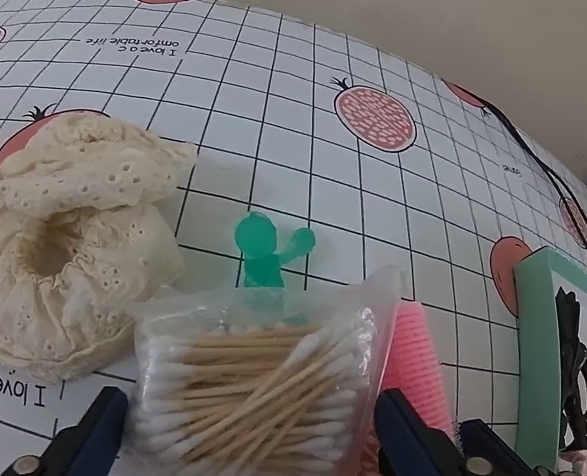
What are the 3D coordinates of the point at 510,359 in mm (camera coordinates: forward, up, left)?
(176, -65, -130)

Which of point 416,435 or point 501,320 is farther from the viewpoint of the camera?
point 501,320

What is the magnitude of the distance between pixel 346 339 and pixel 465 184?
0.183 m

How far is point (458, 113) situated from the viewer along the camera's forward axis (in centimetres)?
28.5

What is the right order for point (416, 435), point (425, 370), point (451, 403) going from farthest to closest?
point (451, 403), point (425, 370), point (416, 435)

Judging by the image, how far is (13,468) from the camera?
50mm

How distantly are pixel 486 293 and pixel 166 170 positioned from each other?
18.3 cm

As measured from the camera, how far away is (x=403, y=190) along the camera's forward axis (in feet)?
0.672

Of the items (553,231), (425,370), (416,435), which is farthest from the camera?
(553,231)

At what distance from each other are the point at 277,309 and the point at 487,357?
0.139 meters

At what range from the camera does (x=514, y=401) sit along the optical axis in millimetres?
164

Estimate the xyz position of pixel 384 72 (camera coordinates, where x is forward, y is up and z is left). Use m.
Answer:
(0.272, 0.139, -0.077)

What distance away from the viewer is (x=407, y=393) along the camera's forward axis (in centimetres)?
12.1

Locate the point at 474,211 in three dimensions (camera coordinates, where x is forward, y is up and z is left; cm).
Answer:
(22.3, 2.2, -12.3)

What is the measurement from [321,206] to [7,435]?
17.0 centimetres

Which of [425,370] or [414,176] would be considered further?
[414,176]

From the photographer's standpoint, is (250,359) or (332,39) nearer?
(250,359)

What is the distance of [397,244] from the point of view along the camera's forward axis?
0.183 metres

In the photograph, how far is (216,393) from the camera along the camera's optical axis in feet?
0.298

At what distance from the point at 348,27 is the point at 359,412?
0.389 metres

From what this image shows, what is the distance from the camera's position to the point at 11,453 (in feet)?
0.267

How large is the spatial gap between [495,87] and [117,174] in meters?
0.455

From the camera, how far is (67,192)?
0.090 m
